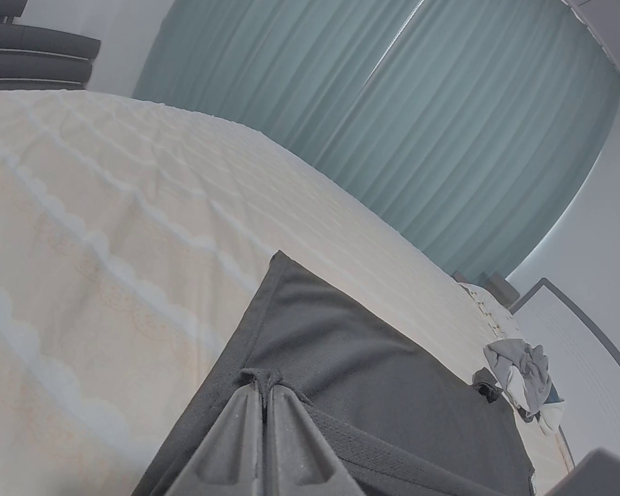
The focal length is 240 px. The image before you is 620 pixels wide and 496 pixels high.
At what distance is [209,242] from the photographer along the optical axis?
21.4 centimetres

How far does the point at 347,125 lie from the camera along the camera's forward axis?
144.9cm

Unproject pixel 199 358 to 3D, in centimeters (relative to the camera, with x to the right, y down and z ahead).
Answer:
(-6.3, 6.5, 12.3)

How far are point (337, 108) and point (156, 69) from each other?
4.800ft

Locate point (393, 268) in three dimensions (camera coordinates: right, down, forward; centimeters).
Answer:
(20.8, 4.8, 59.4)

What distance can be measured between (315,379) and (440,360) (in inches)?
11.94

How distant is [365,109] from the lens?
140.1 centimetres

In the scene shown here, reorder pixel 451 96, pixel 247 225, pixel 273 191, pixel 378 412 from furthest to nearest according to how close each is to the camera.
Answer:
1. pixel 451 96
2. pixel 273 191
3. pixel 247 225
4. pixel 378 412

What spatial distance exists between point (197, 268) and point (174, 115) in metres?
0.568

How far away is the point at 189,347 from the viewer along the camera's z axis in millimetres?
123

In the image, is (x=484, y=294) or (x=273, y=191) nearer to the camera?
(x=273, y=191)

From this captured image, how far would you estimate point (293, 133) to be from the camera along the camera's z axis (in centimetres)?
150.8

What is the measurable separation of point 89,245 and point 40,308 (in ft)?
0.197

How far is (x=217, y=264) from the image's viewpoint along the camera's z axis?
19.8 centimetres

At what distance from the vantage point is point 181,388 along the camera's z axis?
10.2 centimetres

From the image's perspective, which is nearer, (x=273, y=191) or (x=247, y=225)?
(x=247, y=225)

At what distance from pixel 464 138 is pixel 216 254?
67.22 inches

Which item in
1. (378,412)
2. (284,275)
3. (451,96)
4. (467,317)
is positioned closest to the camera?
(378,412)

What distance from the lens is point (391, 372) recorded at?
0.713 feet

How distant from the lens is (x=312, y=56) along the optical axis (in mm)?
1325

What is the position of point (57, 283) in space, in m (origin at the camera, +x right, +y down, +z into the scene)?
(-0.141, 0.018, 0.089)

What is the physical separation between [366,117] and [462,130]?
1.982 feet
